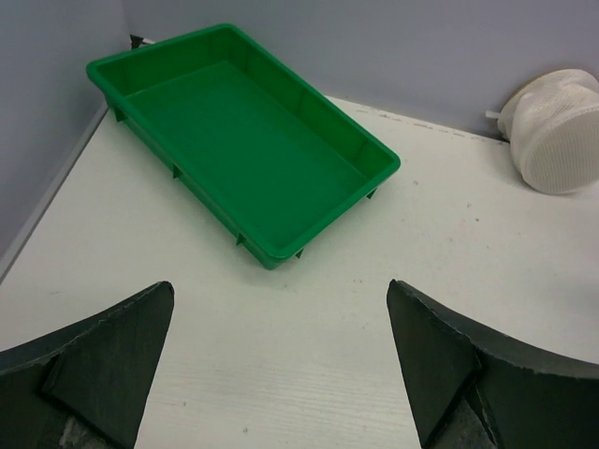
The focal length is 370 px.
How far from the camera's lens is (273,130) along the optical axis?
1.836 ft

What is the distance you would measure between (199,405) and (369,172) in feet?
1.216

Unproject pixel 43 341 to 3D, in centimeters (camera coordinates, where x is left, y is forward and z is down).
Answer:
(6.3, 8.7, 2.7)

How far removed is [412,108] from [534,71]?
0.206 m

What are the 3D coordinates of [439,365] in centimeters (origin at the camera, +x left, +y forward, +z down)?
(-3.6, 9.8, 3.7)

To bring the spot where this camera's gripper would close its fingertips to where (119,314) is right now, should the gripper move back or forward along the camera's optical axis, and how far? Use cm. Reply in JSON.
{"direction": "back", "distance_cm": 4.3}

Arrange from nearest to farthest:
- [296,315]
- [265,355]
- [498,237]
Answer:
[265,355] < [296,315] < [498,237]

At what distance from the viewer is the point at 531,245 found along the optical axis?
1.814 ft

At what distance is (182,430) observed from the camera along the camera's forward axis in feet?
1.069

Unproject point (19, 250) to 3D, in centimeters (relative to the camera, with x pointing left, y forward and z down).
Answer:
(30.8, 38.7, 2.4)

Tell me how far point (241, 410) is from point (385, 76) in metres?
0.574

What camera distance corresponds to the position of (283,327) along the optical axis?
1.307 feet

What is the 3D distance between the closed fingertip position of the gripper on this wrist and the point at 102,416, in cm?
7.5

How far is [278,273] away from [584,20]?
1.929ft

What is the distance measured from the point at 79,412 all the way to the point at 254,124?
51.5cm

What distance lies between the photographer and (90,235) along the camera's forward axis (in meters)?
0.406

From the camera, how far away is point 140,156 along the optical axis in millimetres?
483

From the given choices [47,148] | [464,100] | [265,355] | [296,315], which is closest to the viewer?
[265,355]

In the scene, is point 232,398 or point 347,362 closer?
point 232,398

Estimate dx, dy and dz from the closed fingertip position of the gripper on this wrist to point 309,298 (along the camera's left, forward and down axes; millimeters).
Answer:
(-12, 276, 58)

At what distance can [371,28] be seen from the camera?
0.583 metres

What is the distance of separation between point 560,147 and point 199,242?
21.93 inches

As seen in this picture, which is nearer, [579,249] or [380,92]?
[579,249]

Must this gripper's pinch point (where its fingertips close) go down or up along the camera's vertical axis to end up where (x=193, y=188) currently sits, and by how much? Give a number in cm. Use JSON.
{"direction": "up", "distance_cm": 7.3}

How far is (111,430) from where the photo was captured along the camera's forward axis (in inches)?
3.86

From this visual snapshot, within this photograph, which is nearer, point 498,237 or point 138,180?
point 138,180

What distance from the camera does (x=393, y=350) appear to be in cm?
41.2
